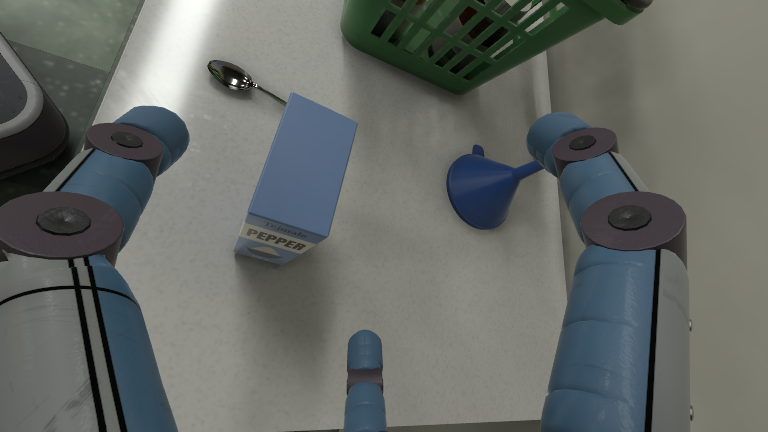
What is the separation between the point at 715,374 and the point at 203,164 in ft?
1.89

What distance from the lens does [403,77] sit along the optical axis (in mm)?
474

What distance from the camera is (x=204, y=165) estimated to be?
0.33m

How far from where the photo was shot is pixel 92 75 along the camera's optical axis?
1090 mm

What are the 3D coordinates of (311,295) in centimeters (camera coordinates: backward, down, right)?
(-34.1, 8.2, -7.5)

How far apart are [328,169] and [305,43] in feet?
0.91

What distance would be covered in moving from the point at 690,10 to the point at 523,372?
1.778ft

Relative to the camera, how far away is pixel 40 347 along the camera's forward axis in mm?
46

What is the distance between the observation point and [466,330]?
41.7 centimetres

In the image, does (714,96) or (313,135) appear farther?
(714,96)

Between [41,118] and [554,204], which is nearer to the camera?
[554,204]

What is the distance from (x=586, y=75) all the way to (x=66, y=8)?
1.57m

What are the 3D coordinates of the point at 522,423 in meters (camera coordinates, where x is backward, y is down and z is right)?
(-0.540, 0.339, 0.227)

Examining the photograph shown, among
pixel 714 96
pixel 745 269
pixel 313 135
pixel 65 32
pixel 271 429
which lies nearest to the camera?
pixel 313 135

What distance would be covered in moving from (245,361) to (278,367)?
0.100 feet

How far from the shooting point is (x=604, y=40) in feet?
1.83

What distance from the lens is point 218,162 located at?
1.087 ft

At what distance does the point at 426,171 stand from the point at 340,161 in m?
0.24

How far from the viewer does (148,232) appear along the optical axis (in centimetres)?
29.0

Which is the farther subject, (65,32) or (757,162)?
(65,32)

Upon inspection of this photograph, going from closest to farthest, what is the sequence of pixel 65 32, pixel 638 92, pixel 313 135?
pixel 313 135 → pixel 638 92 → pixel 65 32

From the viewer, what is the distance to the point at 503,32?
0.43 metres

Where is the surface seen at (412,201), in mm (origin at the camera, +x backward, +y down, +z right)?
(-428, -19, 37)
